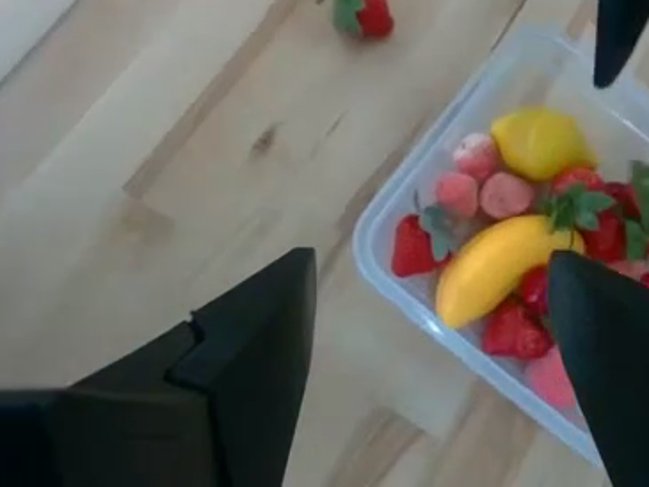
Input: In the camera image, which side of the curved yellow banana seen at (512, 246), left or right, is the one nearer the gripper?
Output: left
Input: If the pink berry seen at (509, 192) were removed, would the number of items to the right of the gripper, from the camera's view, go down?
Output: yes
